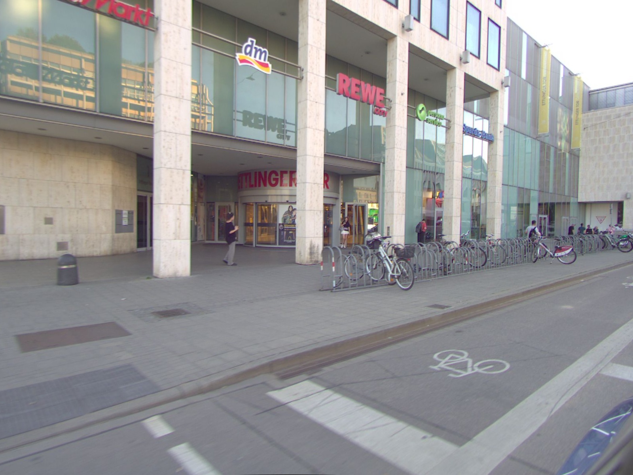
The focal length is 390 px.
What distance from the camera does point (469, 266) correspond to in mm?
12516

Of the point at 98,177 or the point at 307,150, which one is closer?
the point at 307,150

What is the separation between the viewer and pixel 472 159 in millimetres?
28578

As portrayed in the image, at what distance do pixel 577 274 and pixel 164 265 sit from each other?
11388 mm

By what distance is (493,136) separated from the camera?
23.5 m

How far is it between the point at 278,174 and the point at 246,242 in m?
5.55

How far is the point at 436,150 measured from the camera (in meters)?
25.3

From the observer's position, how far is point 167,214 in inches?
397

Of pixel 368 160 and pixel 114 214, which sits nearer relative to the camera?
pixel 114 214

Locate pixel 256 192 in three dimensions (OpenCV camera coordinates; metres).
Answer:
(-3.29, -2.35, 21.14)

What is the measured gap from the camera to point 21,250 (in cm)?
1262

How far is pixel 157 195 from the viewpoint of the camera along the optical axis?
10097 mm

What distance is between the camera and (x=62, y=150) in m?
13.4

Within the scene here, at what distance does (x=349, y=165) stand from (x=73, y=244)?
13149 mm

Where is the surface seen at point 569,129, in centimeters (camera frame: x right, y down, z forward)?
(2651, -1092, 4321)

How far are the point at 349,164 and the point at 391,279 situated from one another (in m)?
11.9

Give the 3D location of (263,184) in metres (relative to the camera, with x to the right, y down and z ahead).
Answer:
(-2.84, -2.75, 20.87)

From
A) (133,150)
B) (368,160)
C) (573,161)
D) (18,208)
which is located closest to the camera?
(18,208)

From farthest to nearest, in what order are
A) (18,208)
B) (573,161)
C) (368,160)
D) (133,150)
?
1. (573,161)
2. (368,160)
3. (133,150)
4. (18,208)

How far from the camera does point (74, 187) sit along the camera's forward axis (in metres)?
13.7

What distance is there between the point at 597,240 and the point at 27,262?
2613 centimetres

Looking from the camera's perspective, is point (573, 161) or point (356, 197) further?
point (573, 161)

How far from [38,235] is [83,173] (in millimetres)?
2610
